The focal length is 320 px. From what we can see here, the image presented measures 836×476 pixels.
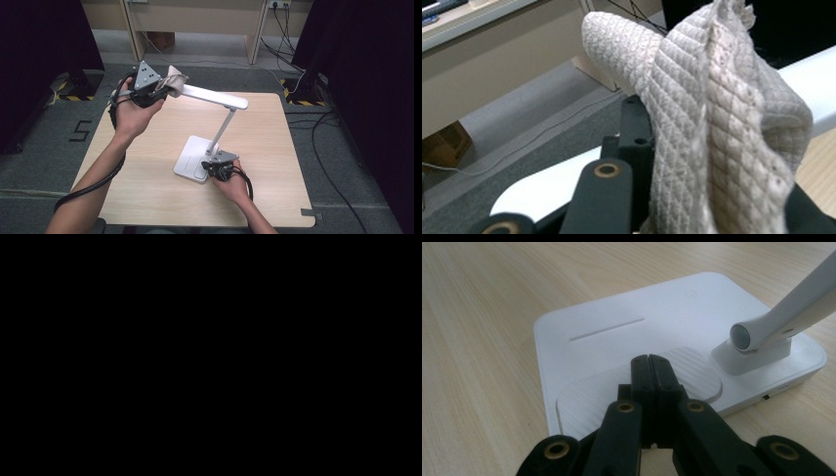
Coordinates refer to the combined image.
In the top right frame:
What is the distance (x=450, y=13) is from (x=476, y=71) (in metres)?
0.27

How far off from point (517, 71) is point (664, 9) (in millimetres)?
794

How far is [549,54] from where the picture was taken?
5.388ft

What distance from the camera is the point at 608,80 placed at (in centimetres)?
195.6

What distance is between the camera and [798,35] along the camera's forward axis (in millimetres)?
1274

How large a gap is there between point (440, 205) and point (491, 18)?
0.96 metres

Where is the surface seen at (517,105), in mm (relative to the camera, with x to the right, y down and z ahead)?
(-752, -77, 2173)

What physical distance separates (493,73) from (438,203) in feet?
2.33

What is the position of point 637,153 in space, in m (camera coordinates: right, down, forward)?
(0.002, 0.009, 0.086)

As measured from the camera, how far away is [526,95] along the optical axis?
2264 mm

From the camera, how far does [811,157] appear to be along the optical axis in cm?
46.3

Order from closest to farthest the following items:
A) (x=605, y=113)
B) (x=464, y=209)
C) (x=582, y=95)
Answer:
(x=464, y=209) < (x=605, y=113) < (x=582, y=95)

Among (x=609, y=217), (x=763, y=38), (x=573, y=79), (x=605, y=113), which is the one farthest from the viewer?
(x=573, y=79)

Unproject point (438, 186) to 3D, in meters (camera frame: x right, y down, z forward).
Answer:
(-1.012, 0.368, 1.737)

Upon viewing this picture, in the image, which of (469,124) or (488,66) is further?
(469,124)

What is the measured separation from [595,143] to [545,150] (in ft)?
0.94

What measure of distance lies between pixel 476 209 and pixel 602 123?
0.73 m

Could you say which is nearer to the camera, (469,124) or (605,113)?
(605,113)

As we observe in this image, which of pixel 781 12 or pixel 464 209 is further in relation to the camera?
pixel 464 209

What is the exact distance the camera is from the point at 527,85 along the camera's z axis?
7.787 ft

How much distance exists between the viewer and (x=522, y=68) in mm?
1592

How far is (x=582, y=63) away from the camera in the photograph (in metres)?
2.22

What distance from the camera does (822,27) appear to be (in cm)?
117.6
